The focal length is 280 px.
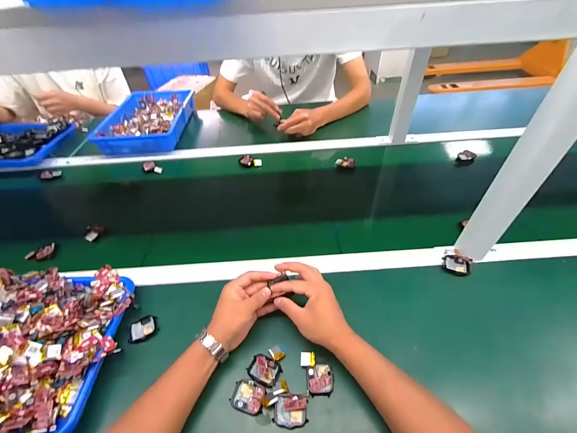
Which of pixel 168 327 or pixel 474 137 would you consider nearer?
pixel 168 327

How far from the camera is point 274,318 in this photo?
473 mm

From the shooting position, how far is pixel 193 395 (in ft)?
1.20

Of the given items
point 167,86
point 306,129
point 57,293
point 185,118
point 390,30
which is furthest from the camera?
point 167,86

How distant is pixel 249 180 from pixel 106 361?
549mm

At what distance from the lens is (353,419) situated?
0.37m

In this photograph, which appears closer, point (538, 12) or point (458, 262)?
point (538, 12)

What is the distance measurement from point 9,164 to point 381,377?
1.07 metres

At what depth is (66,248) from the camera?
59.8cm

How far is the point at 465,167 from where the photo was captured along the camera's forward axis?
2.436ft

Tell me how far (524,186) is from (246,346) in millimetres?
480

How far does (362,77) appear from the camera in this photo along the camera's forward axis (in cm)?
93.4

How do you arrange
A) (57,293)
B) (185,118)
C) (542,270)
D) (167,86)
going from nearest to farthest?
1. (57,293)
2. (542,270)
3. (185,118)
4. (167,86)

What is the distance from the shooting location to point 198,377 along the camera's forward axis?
1.216 ft

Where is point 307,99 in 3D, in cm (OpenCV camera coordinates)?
(8.0, -48.3, 116.9)

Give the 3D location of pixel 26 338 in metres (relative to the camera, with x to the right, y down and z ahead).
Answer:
(-0.380, 0.177, 0.397)

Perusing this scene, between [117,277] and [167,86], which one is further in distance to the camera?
[167,86]

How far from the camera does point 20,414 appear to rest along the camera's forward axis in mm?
358

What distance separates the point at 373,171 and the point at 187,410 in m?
1.04

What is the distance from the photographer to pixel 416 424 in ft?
1.01

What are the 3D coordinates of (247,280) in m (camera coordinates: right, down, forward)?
(-0.065, 0.102, 0.436)

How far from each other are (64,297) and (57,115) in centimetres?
79.8

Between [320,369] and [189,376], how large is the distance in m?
0.18
